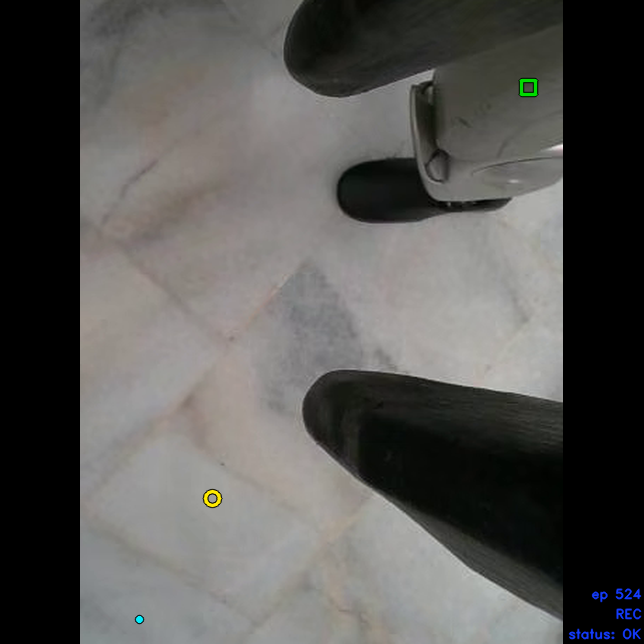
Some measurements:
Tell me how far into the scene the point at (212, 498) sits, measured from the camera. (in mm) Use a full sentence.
Seen from the camera, the point at (212, 498) lies at a depth of 693 mm.

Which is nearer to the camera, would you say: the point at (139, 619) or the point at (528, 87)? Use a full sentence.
The point at (139, 619) and the point at (528, 87) differ in depth, and the closer of them is the point at (528, 87).

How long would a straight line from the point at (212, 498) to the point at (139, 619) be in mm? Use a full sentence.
The 3D distance between the point at (212, 498) and the point at (139, 619) comes to 178 mm.

